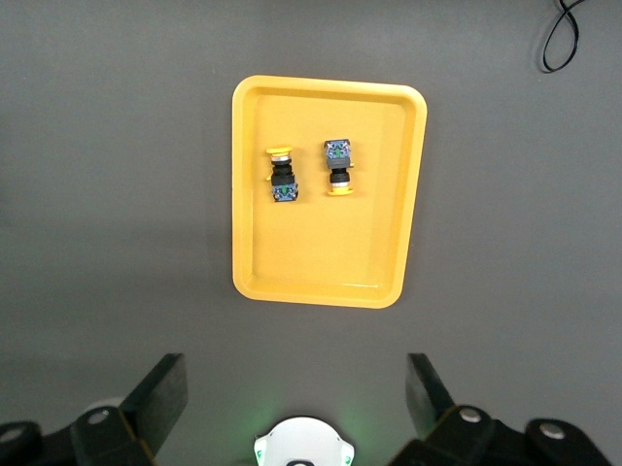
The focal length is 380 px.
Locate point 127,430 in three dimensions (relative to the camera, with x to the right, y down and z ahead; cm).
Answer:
(-4.9, 5.2, 9.8)

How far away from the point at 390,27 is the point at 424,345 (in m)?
0.50

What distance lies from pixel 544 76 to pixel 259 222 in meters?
0.46

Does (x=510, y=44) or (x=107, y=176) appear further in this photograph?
(x=107, y=176)

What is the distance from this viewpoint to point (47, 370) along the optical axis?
0.69 metres

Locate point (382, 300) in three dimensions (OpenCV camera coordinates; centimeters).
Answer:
(10.9, 10.5, 59.6)

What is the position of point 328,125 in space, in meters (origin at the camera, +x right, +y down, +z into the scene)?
(0.021, -0.157, 0.543)

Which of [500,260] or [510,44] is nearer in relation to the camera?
[510,44]

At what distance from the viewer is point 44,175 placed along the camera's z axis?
1.913 ft

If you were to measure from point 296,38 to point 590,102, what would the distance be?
16.49 inches

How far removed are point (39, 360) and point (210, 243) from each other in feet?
1.36

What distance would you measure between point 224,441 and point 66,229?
0.48 m

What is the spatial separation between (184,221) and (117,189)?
0.375 feet

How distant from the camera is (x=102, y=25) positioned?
20.37 inches

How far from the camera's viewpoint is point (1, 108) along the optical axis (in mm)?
556

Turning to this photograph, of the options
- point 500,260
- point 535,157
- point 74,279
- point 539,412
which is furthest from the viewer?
point 539,412

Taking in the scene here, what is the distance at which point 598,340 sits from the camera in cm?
62.9

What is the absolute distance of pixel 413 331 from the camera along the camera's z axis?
0.64 meters

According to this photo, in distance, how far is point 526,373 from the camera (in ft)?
2.15

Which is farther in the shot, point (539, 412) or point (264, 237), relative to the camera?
point (539, 412)

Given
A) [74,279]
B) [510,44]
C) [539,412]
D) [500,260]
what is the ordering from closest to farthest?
[510,44] < [500,260] < [74,279] < [539,412]

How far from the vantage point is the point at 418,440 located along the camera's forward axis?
86mm

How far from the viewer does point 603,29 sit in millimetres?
495
